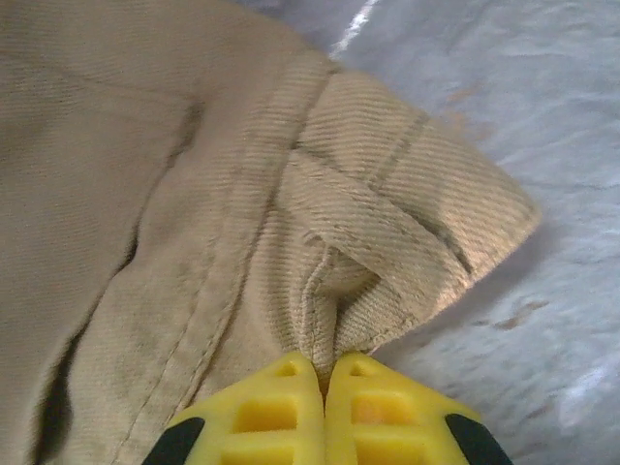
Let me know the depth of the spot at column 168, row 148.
The depth is 0.118 m.
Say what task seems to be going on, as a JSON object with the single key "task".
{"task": "grasping or handling a tan garment"}
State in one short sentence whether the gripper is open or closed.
The gripper looks closed, with its fingertips nearly touching.
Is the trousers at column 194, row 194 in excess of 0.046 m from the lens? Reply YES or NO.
YES
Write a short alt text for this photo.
Yellow gripper fingers at a fold of tan fabric clothing on a grey surface.
